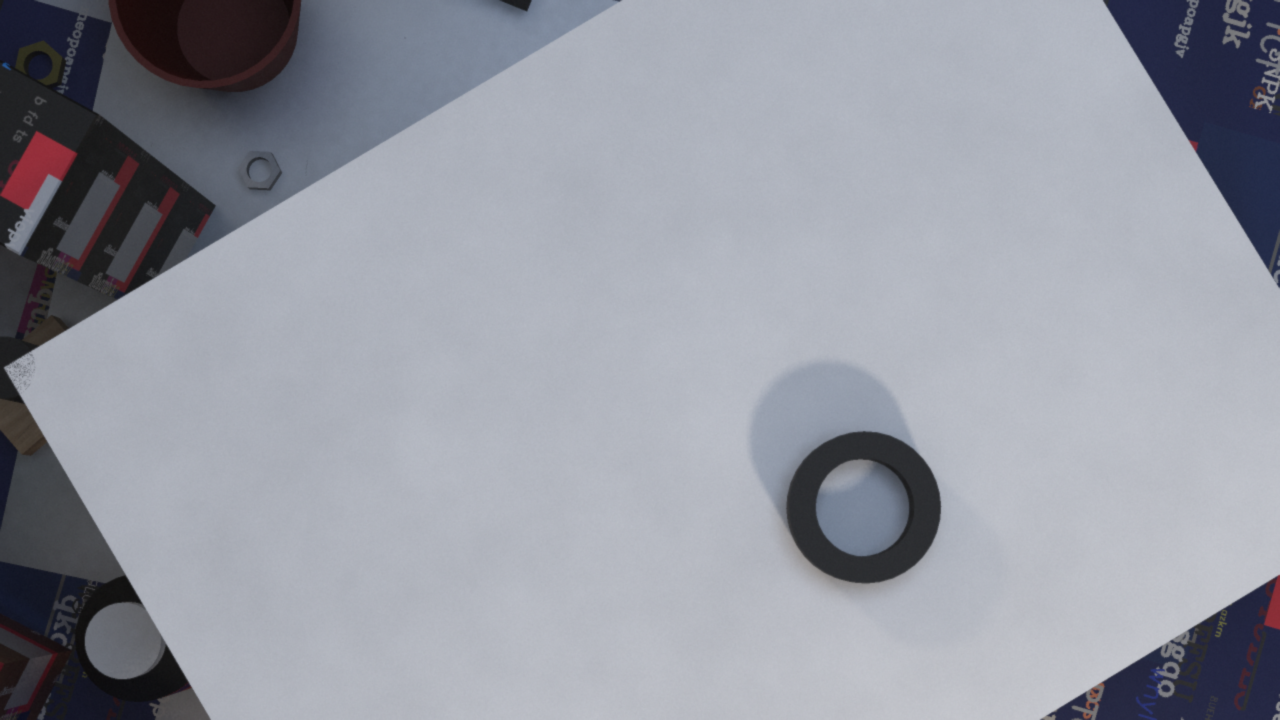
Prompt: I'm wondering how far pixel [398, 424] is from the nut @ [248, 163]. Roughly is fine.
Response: Roughly 352 mm in a straight line.

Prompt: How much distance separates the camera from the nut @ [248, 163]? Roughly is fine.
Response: It's 1341 mm away.

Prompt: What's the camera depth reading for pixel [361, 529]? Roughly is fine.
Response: Estimated at 1017 mm.

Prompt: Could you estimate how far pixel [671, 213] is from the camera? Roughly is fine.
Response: Its depth is about 1023 mm.

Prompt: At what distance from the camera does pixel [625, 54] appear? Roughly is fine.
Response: Estimated at 1026 mm.

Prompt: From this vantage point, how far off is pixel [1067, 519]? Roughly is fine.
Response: Estimated at 1017 mm.

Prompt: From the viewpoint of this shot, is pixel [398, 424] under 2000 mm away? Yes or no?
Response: Yes.

